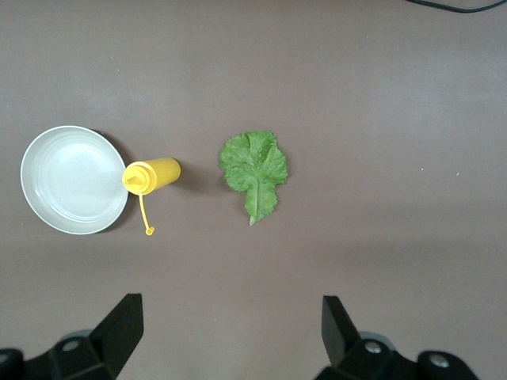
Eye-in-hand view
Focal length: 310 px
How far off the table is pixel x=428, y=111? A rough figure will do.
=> Its height is 0.00 metres.
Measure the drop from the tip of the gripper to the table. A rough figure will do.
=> The drop is 0.41 metres.
